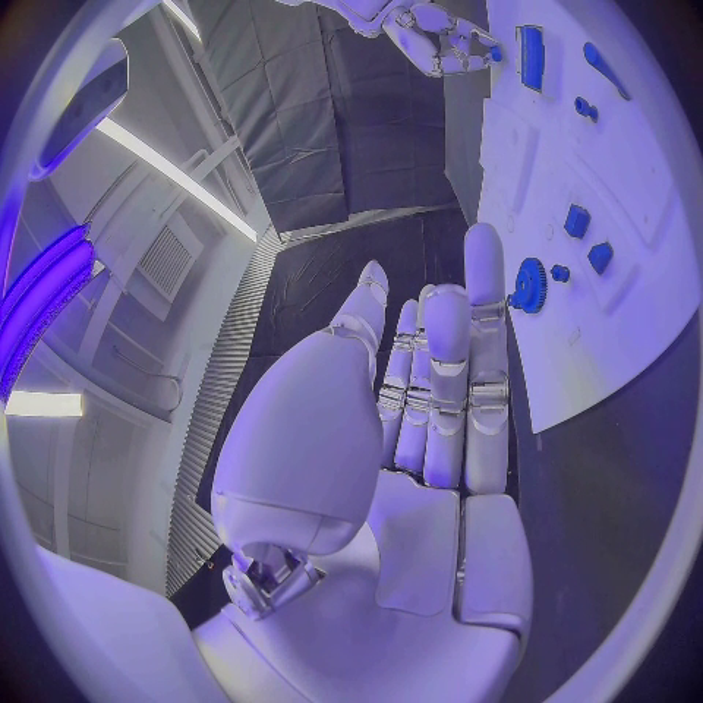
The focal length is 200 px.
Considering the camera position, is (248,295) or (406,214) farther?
(248,295)

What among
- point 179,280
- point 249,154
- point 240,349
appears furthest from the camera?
point 179,280

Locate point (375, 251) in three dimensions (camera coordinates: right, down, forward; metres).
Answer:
(0.127, -0.479, 1.156)

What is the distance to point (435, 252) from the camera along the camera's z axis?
39.51 inches

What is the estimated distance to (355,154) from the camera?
960 millimetres

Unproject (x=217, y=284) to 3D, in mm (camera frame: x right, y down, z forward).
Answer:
(-1589, -594, 1942)

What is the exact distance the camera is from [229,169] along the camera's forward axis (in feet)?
6.719

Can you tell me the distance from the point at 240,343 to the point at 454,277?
1.457 metres

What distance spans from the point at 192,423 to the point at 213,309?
0.994 meters

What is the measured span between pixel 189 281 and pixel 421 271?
263.1 centimetres

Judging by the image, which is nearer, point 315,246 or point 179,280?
point 315,246

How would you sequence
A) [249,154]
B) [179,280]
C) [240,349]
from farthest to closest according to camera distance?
[179,280] → [240,349] → [249,154]

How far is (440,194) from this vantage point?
105.4cm

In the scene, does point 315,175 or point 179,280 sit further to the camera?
point 179,280

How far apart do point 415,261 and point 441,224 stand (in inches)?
12.07

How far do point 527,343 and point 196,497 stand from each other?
1.728 metres

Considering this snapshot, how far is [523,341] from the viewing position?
0.754 feet

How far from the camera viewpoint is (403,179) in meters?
1.036

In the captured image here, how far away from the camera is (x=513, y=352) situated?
0.263 meters

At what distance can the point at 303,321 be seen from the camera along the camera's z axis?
1.122 metres

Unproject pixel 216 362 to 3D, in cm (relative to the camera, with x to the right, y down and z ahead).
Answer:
(-114.2, 9.0, 140.6)

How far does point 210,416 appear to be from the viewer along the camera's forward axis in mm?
1212

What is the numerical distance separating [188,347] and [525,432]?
248.0cm
